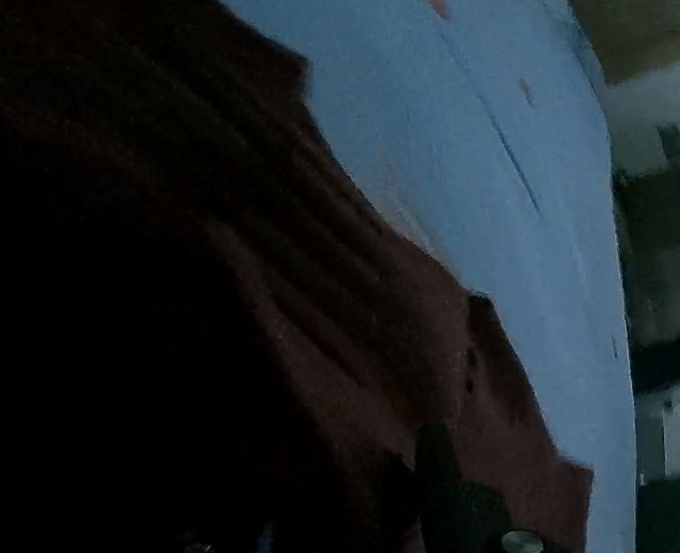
- lens-to-spot at pixel 664,308 distance: 1.9m
- the spot at pixel 671,460 camera range: 1.8m
- the spot at pixel 616,36 depth: 1.6m
- closer: the spot at pixel 676,20 or the spot at pixel 652,491: The spot at pixel 652,491
